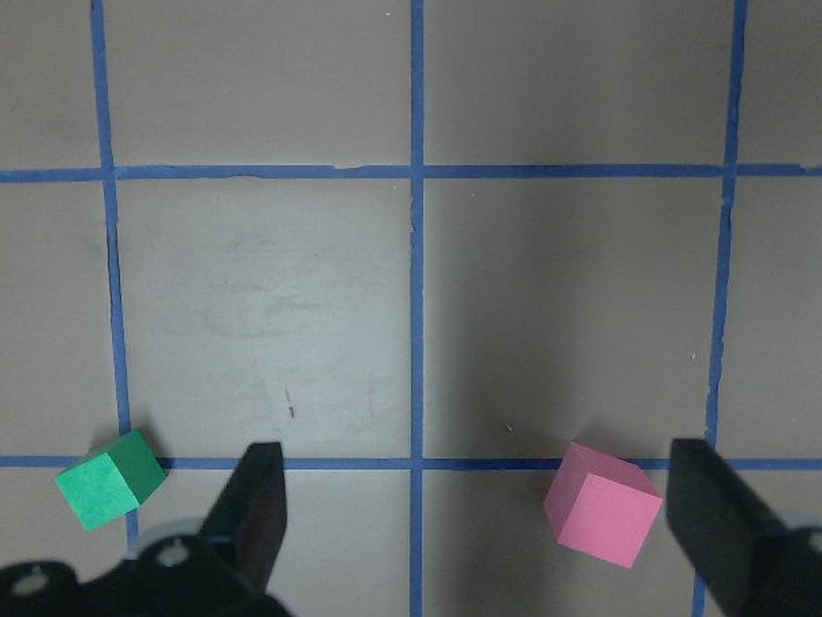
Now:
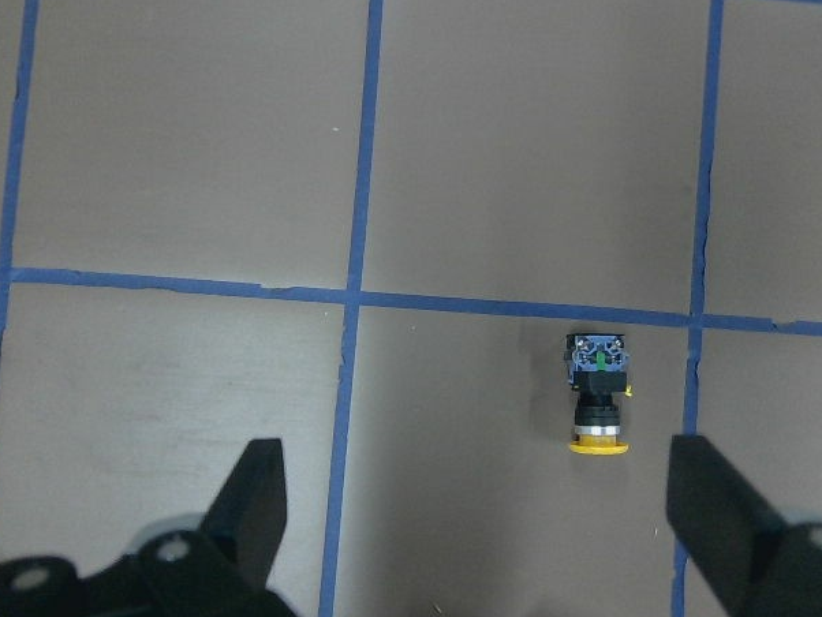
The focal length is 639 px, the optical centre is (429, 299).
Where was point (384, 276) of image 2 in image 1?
[443, 150]
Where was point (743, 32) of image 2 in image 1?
out of view
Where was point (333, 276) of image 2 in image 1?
[398, 153]
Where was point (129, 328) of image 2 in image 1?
[224, 213]
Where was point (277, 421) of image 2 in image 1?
[361, 284]
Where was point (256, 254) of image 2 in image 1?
[327, 138]
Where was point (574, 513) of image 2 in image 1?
[620, 346]
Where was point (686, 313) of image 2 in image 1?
[720, 164]
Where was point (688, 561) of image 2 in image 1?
[720, 380]
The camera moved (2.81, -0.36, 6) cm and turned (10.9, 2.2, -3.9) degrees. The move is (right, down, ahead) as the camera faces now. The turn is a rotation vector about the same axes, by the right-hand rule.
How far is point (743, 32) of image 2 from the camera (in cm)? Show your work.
Match in image 1: out of view, so can't triangulate
Estimated depth: about 44.9 cm
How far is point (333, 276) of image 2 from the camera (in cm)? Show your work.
Match in image 1: (398, 153)
Lens distortion: small
Without the rotation = (398, 153) rotated by (-10.9, -2.2, 3.9) degrees = (380, 274)
Shift in x = 380 - 333 = 47 px
Pixels from centre = 380 - 429 = -49 px
Depth = (focal length * move right - pixels from centre * move ahead) / shift = (639 * 2.81 - (-49) * 6) / 47 = (1795.59 - (-294)) / 47 = 2089.59 / 47 = 44.5 cm
